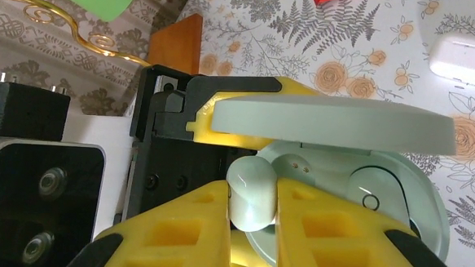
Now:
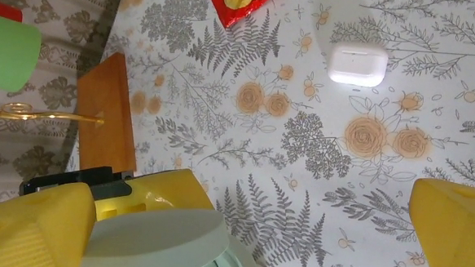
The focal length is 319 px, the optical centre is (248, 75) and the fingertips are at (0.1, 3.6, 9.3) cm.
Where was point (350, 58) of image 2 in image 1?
[462, 50]
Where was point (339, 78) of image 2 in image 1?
[442, 71]
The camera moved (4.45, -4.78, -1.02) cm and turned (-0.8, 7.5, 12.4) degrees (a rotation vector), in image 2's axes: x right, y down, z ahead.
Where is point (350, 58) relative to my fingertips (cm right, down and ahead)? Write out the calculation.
Match in image 1: (462, 50)
Lens distortion: small
Corrected for the turn = (462, 50) rotated by (0.8, -7.5, -12.4) degrees = (397, 10)
Shift in y = 10 − 58 = -48 px
Pixels from centre = 10 − 75 = -65 px
Depth = (focal length × move down − pixels from centre × move ahead) ÷ shift = (319 × (-4.78) − (-65) × (-1.02)) ÷ (-48) = (-1524.82 − 66.3) ÷ (-48) = -1591.12 ÷ (-48) = 33.1 cm
Right of the camera = (x − centre x) × depth ÷ focal length = (350 − 248) × 33.1 ÷ 319 = 10.6 cm
Down from the camera = (y − centre y) × depth ÷ focal length = (58 − 75) × 33.1 ÷ 319 = -1.8 cm
Offset = (right, down, depth) − fingertips = (10.6, -1.8, 33.1) − (0.1, 3.6, 9.3) = (10.5, -5.4, 23.8) cm
Is that point where the fingertips would close? no
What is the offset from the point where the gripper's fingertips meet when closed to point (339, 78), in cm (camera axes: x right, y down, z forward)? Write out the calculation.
Match in image 1: (442, 71)
Lens distortion: small
Corrected for the turn = (442, 71) rotated by (0.8, -7.5, -12.4) degrees = (384, 32)
Shift in y = 32 − 78 = -46 px
Pixels from centre = 32 − 75 = -43 px
Depth = (focal length × move down − pixels from centre × move ahead) ÷ shift = (319 × (-4.78) − (-43) × (-1.02)) ÷ (-46) = (-1524.82 − 43.86) ÷ (-46) = -1568.68 ÷ (-46) = 34.1 cm
Right of the camera = (x − centre x) × depth ÷ focal length = (339 − 248) × 34.1 ÷ 319 = 9.7 cm
Down from the camera = (y − centre y) × depth ÷ focal length = (78 − 75) × 34.1 ÷ 319 = 0.3 cm
Offset = (right, down, depth) − fingertips = (9.7, 0.3, 34.1) − (0.1, 3.6, 9.3) = (9.6, -3.3, 24.8) cm
Is that point where the fingertips would close? no
